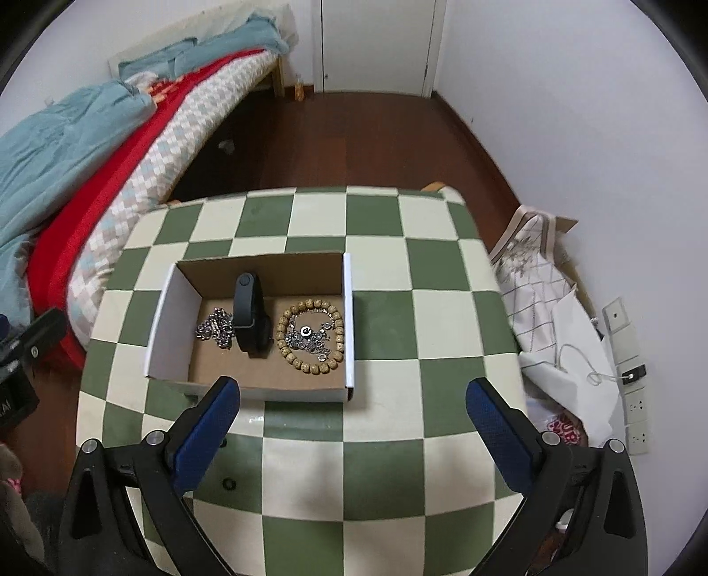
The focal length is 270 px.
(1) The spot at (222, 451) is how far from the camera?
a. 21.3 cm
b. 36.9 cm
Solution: a. 21.3 cm
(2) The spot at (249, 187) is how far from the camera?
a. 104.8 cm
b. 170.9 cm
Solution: a. 104.8 cm
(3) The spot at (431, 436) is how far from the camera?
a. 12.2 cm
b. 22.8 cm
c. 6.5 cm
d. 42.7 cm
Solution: b. 22.8 cm
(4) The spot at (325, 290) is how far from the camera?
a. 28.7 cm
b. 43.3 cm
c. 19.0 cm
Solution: a. 28.7 cm
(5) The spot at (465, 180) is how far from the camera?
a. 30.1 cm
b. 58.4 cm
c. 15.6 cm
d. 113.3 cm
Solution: d. 113.3 cm
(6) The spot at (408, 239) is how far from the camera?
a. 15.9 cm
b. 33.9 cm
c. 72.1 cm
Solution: b. 33.9 cm
